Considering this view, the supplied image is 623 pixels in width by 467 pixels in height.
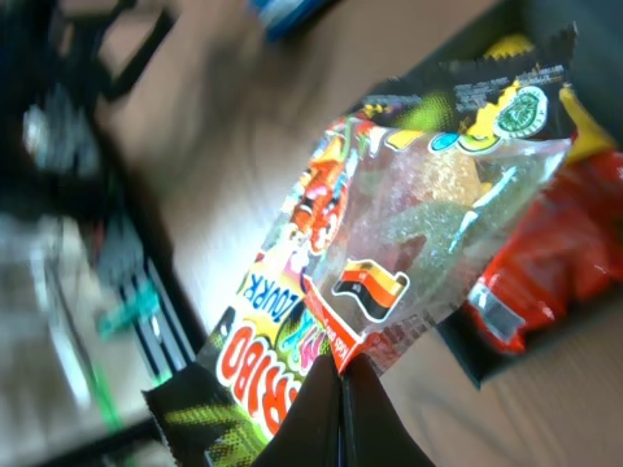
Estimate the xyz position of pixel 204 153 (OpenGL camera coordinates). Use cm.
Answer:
(-11.2, 8.5, -45.2)

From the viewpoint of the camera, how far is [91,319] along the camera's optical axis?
0.484 metres

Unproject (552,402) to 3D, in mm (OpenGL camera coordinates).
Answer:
(178, -125, -299)

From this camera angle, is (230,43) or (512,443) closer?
(512,443)

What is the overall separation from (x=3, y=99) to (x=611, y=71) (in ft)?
1.323

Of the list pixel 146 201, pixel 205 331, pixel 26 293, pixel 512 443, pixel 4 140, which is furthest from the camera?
pixel 26 293

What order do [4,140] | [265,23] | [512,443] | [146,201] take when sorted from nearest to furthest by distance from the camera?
[512,443]
[4,140]
[265,23]
[146,201]

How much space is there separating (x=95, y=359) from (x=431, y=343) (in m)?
0.373

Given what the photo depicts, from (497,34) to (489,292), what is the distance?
7.29 inches

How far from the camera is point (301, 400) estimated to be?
0.074 meters

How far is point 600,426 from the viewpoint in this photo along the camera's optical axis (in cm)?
28.6

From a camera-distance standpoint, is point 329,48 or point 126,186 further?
point 126,186

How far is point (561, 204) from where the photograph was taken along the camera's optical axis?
28.3cm

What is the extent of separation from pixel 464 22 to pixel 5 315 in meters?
0.623

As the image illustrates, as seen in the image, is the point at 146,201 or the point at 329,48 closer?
the point at 329,48

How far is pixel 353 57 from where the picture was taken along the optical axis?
39.0cm

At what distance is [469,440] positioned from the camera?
32.1cm

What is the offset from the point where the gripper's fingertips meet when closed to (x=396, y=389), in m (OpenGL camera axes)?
(0.066, -0.096, -0.253)

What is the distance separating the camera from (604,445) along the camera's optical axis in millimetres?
284

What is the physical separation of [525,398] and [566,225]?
135mm

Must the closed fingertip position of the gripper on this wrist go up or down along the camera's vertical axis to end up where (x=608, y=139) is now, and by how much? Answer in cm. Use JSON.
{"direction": "up", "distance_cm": 10.3}

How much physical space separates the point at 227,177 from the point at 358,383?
0.381 meters

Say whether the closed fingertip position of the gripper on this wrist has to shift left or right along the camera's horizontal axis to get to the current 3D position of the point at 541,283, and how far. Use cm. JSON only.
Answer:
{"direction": "right", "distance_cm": 14.9}

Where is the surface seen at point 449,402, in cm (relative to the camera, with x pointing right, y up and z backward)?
(11.0, -13.5, -32.9)

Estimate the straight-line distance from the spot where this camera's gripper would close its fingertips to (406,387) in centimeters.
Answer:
27.6

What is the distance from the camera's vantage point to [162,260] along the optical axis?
46.1cm

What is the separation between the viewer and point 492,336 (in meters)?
0.279
